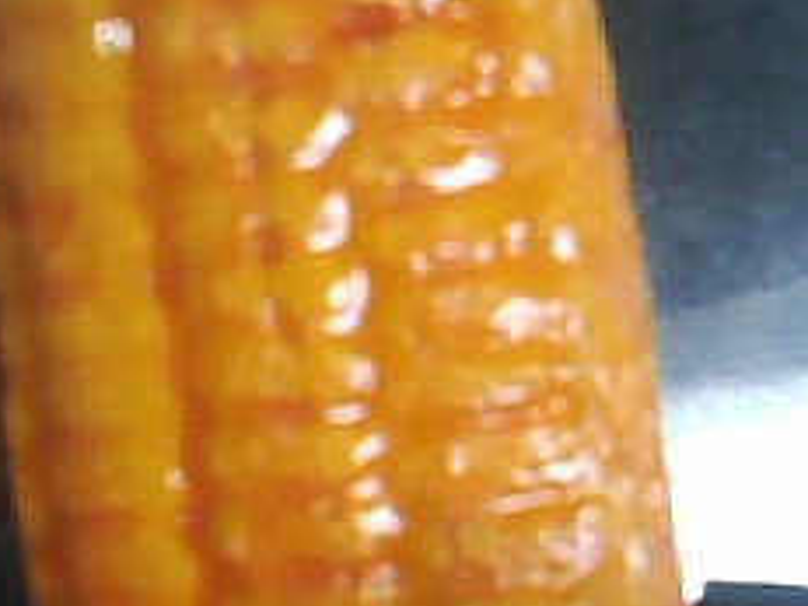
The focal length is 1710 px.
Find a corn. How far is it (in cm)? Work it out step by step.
Location: (334, 415)
Endpoints: (8, 419), (653, 336)
Span in the image = √((653 − 8)² + (419 − 336)²) = 650 px
Actual span ≈ 3.4 cm
Depth = focal length × actual span / span in the image = 1710 × 3.4 / 650 = 8.9 cm
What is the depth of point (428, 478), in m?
0.084
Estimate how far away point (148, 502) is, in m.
0.084
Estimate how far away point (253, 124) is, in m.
0.082
